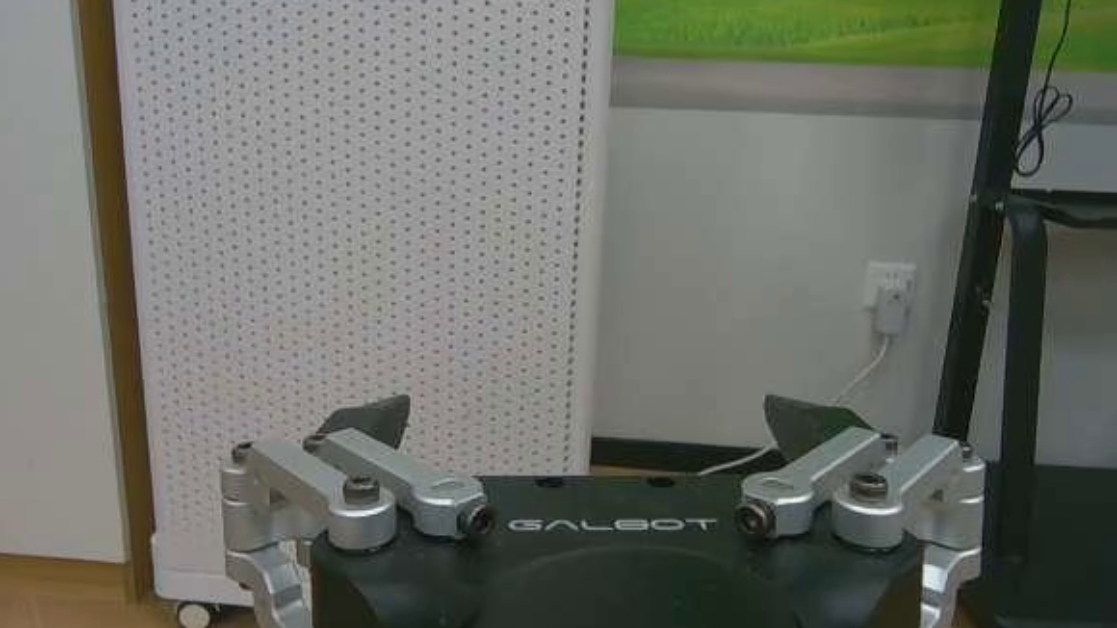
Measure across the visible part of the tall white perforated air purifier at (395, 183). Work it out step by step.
True size ≈ 53.9 cm
Edge pixels: (129, 183), (599, 183)
Size in the image = 599 - 129 = 470 px
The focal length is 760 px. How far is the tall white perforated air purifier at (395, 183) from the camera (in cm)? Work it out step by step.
Distance from the camera = focal length × true size / size in the image = 760 × 53.9 / 470 = 87.2 cm
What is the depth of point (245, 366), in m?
0.91
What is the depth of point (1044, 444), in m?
1.39
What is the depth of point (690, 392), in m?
1.43
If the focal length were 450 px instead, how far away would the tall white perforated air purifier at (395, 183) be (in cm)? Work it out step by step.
Distance from the camera = focal length × true size / size in the image = 450 × 53.9 / 470 = 51.6 cm
